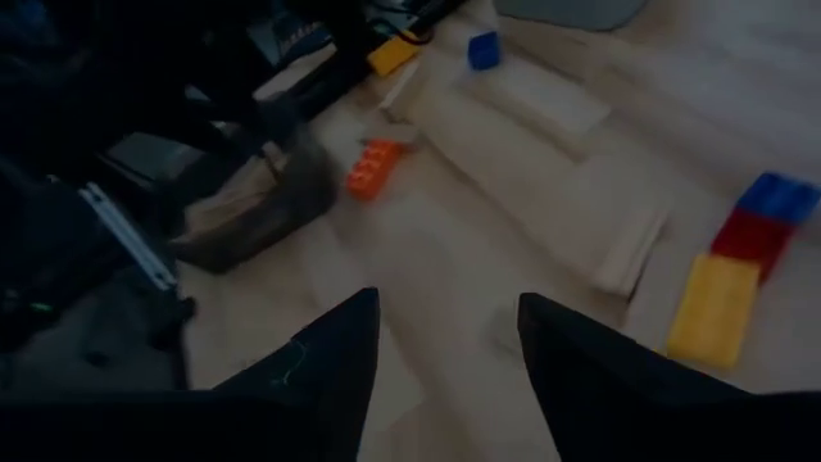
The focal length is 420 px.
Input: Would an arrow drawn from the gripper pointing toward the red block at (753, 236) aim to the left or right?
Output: Right
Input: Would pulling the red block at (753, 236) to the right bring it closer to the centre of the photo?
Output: No
